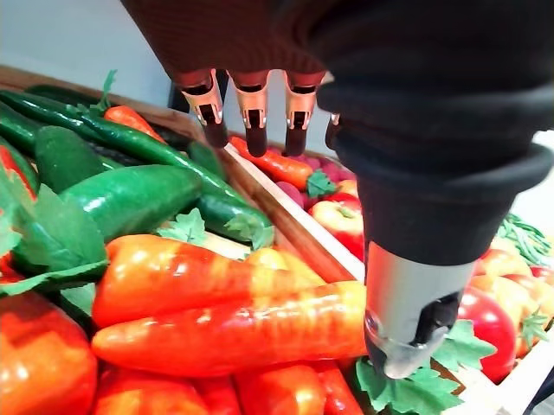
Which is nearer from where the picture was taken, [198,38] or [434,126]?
[434,126]

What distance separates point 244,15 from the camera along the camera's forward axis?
0.220 ft

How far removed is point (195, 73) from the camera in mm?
108

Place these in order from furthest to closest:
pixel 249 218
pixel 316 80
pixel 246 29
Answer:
pixel 249 218
pixel 316 80
pixel 246 29

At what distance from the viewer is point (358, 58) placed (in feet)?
0.162

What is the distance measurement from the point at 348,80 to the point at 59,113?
1.117 feet

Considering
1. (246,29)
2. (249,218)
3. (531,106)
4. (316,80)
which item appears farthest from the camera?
(249,218)

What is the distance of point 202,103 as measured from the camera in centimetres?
15.0

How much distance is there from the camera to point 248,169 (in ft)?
1.097

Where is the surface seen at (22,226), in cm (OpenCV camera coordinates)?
(-9.1, 0.4, 9.0)

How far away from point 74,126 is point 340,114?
1.029ft

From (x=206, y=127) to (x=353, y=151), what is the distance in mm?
135

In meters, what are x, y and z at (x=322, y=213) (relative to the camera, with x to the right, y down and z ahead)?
(0.038, -0.002, 0.259)

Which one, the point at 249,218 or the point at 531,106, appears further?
the point at 249,218

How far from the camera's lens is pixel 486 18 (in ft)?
0.121

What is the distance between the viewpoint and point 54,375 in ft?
0.242

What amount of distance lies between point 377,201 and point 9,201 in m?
0.121

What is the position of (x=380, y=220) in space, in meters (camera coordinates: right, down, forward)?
(0.024, 0.001, 0.065)

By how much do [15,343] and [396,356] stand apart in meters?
0.110

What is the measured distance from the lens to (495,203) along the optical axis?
5.5cm

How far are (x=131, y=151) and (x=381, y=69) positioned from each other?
284mm

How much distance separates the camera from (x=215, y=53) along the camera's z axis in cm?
8.8

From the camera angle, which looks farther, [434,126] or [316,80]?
[316,80]
